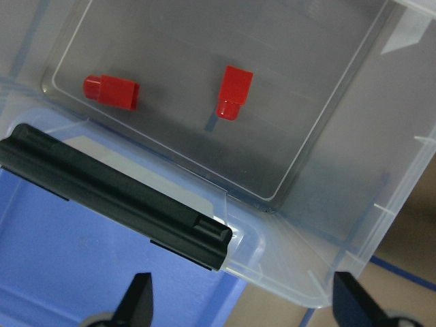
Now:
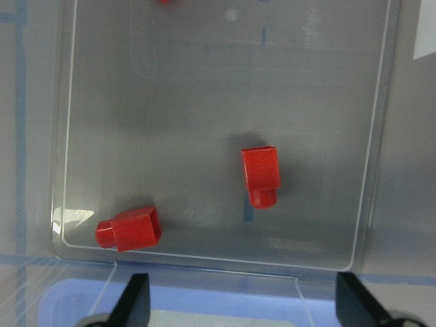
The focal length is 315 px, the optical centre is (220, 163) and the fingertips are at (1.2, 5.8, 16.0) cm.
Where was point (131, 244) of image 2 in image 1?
[110, 100]
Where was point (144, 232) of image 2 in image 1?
[125, 96]
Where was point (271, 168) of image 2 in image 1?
[244, 87]
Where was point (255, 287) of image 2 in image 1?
[193, 182]
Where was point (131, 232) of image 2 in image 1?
[115, 91]
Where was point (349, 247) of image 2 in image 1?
[276, 183]
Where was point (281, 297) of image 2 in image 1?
[210, 195]
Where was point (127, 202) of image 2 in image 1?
[119, 72]
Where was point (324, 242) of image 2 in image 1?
[259, 170]
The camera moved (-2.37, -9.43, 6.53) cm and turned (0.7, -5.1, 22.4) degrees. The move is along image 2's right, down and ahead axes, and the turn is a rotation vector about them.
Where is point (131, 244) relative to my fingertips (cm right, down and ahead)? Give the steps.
Match in image 1: (110, 100)
Lens distortion: small
Corrected for the turn = (110, 100) rotated by (-0.7, 5.1, -22.4) degrees = (126, 146)
Disparity in y = 146 − 244 = -98 px
Pixels from centre = 146 − 163 = -17 px
Depth = (focal length × move down − pixels from centre × move ahead) / disparity = (315 × (-9.43) − (-17) × 6.53) / (-98) = (-2970.45 − (-111.01)) / (-98) = -2859.44 / (-98) = 29.2 cm
Right of the camera = (x − centre x) × depth / focal length = (131 − 220) × 29.2 / 315 = -8.3 cm
Down from the camera = (y − centre y) × depth / focal length = (244 − 163) × 29.2 / 315 = 7.5 cm
Offset = (right, down, depth) − fingertips = (-8.3, 7.5, 29.2) − (1.2, 5.8, 16.0) = (-9.5, 1.7, 13.2) cm
Between the fingers? no
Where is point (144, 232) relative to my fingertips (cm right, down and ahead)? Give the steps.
Match in image 1: (125, 96)
Lens distortion: small
Corrected for the turn = (125, 96) rotated by (-0.7, 5.1, -22.4) degrees = (137, 136)
Disparity in y = 136 − 232 = -96 px
Pixels from centre = 136 − 163 = -27 px
Depth = (focal length × move down − pixels from centre × move ahead) / disparity = (315 × (-9.43) − (-27) × 6.53) / (-96) = (-2970.45 − (-176.31)) / (-96) = -2794.14 / (-96) = 29.1 cm
Right of the camera = (x − centre x) × depth / focal length = (144 − 220) × 29.1 / 315 = -7.0 cm
Down from the camera = (y − centre y) × depth / focal length = (232 − 163) × 29.1 / 315 = 6.4 cm
Offset = (right, down, depth) − fingertips = (-7.0, 6.4, 29.1) − (1.2, 5.8, 16.0) = (-8.2, 0.6, 13.1) cm
Between the fingers? no
